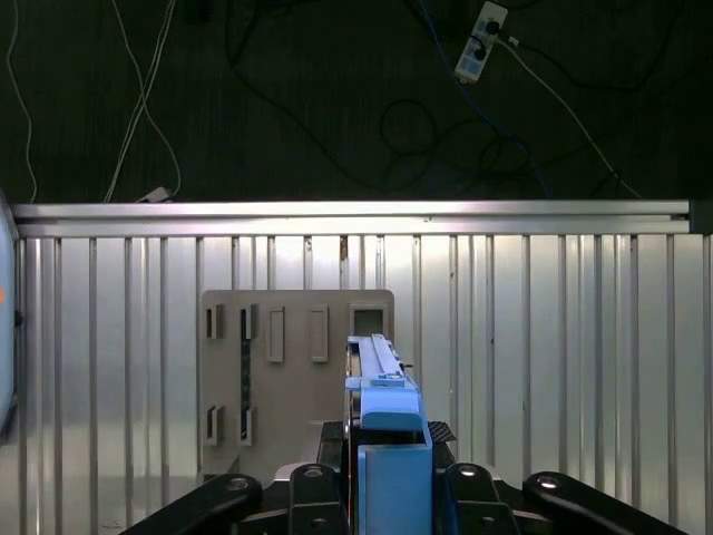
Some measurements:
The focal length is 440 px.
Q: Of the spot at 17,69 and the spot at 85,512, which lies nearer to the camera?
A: spot at 85,512
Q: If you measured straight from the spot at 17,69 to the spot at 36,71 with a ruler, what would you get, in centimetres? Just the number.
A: 5.8
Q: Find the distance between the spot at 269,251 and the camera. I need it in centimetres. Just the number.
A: 48.9
